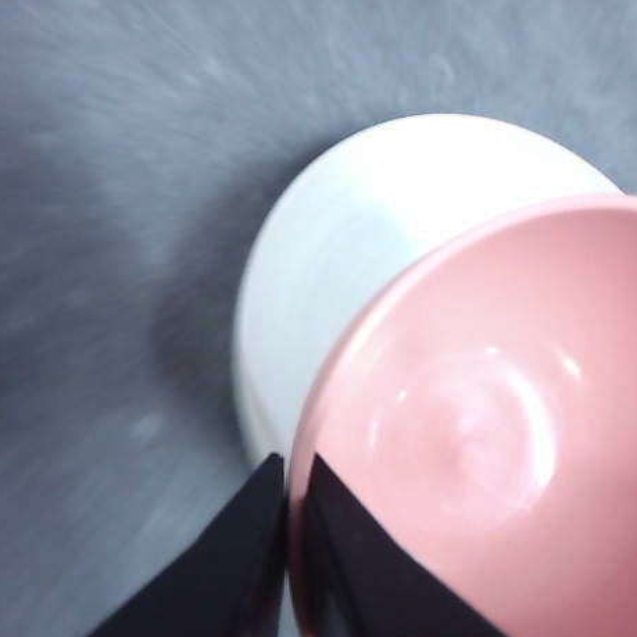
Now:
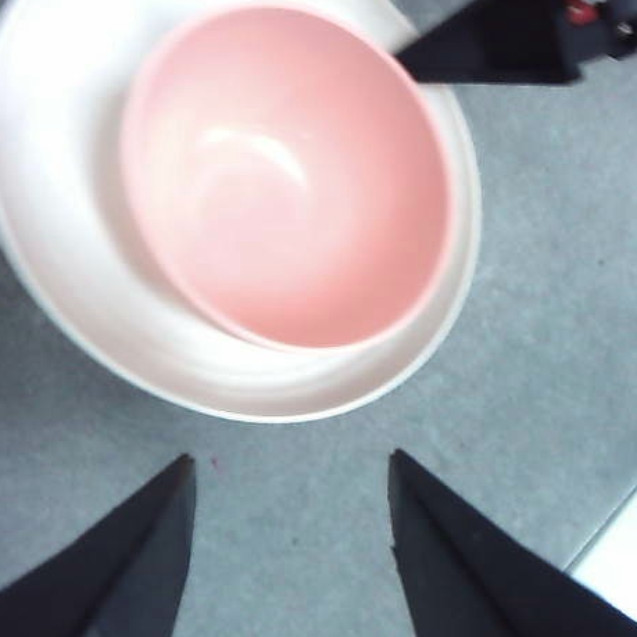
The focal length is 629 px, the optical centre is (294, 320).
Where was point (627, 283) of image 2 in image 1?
out of view
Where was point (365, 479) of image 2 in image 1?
out of view
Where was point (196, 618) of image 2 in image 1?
out of view
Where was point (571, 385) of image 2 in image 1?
out of view
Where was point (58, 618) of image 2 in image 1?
on the gripper
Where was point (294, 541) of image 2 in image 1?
out of view
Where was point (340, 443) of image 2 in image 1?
out of view
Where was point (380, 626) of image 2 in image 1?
out of view
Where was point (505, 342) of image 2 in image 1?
out of view
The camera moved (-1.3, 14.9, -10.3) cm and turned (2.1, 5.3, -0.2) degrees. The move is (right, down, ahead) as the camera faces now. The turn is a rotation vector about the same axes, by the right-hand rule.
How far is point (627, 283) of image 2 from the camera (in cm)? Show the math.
Match in image 1: out of view, so can't triangulate
Depth ~ 39.8 cm
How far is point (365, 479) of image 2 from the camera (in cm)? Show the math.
Match in image 1: out of view, so can't triangulate
Depth ~ 29.4 cm
